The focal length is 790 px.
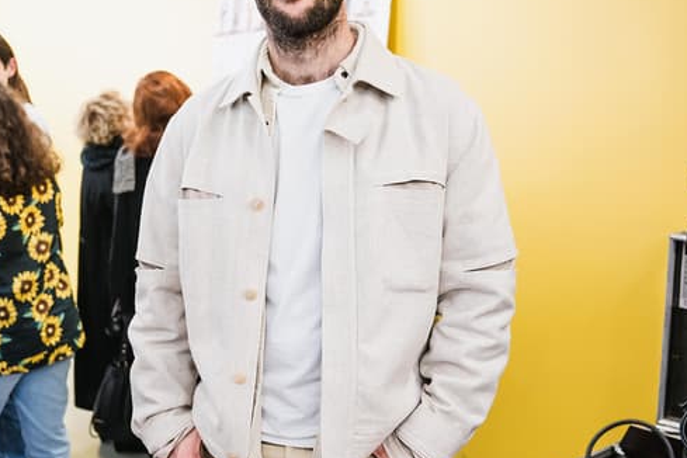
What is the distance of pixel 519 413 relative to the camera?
116 inches

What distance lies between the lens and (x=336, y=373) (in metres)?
1.17

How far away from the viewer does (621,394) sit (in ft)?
8.69

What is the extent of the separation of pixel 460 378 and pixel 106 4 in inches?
179

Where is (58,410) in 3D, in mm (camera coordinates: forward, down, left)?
(2372, 547, 858)

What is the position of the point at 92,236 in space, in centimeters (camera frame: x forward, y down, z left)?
(332, 3, 107)

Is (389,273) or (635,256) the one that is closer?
(389,273)

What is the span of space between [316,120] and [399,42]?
6.73 ft

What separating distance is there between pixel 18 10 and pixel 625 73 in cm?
519

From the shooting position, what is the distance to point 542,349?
2.87 m

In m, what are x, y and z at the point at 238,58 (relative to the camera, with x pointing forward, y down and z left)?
(3.88, -0.85, 0.52)

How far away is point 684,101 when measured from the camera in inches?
95.9

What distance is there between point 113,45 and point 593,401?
3718 mm

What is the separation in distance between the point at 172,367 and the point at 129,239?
1724mm

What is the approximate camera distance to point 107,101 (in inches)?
124

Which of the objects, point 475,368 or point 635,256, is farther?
point 635,256

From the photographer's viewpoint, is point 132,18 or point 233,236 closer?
point 233,236

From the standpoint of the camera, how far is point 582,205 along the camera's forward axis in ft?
8.91

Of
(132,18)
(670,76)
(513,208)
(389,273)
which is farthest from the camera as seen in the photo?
(132,18)

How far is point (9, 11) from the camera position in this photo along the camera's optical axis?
6.36 m

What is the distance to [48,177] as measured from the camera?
2.27 m

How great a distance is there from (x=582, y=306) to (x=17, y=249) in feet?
5.95

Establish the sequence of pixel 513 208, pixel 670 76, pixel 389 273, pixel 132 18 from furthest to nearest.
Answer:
pixel 132 18 → pixel 513 208 → pixel 670 76 → pixel 389 273
